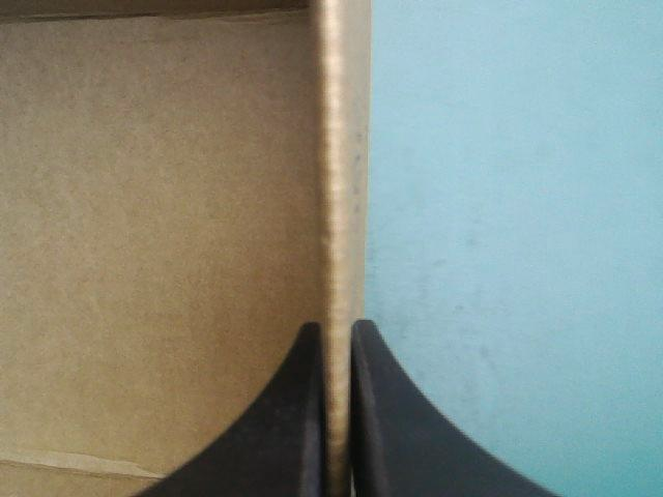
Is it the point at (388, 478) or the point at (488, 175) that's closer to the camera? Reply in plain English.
Of the point at (488, 175) and the point at (388, 478), the one nearer the lens is the point at (388, 478).
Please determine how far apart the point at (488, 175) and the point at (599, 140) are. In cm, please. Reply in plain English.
The distance from the point at (488, 175) to the point at (599, 140) is 7.1 cm.
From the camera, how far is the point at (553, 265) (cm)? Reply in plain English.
From where the picture was taken, the point at (553, 265) is about 30.5 cm away.
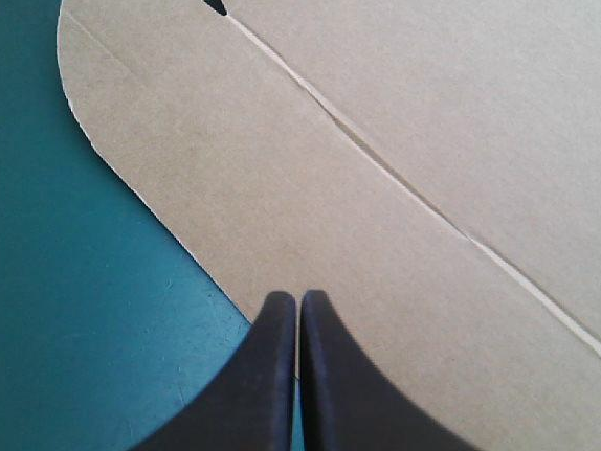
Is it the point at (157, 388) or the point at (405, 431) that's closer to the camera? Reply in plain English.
Of the point at (405, 431) and the point at (157, 388), the one nearer the lens is the point at (405, 431).
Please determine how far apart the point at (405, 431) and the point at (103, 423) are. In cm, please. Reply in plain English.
The distance from the point at (405, 431) to the point at (103, 423) is 20.2 cm.
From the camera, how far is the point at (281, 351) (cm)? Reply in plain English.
From where the picture was taken, the point at (281, 351) is about 9.3 cm away.
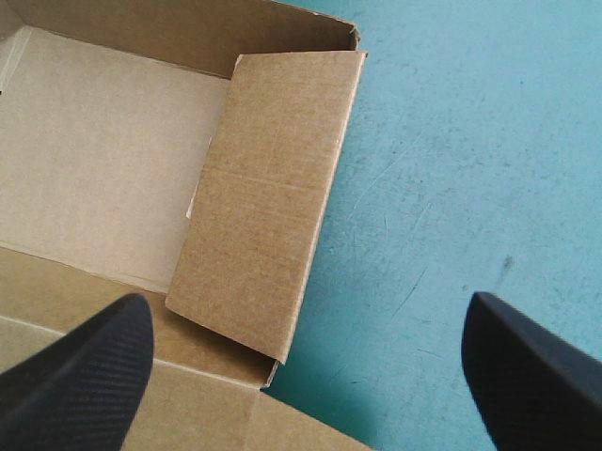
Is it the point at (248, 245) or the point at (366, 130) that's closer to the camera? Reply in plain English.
Of the point at (366, 130) and the point at (248, 245), the one nearer the lens is the point at (248, 245).
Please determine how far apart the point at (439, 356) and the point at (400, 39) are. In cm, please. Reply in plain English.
The distance from the point at (439, 356) to the point at (400, 39) is 25.2 cm.
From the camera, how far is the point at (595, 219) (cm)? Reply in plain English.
From where the picture was taken, the point at (595, 219) is about 35.8 cm away.
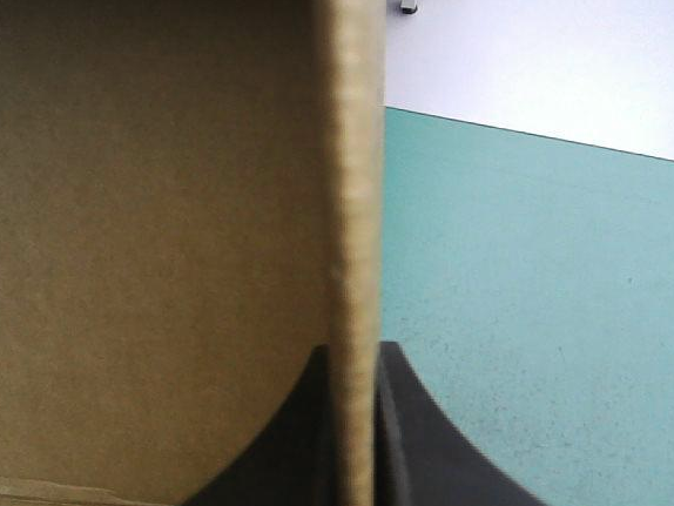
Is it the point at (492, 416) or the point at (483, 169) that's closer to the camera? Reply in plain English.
Of the point at (483, 169) and the point at (492, 416), the one nearer the lens is the point at (492, 416).
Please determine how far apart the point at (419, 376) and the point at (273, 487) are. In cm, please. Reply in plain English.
The distance from the point at (419, 376) to the point at (273, 487) is 38.5 cm.
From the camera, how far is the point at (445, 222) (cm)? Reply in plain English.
From where the picture was taken, the point at (445, 222) is about 51.9 cm away.
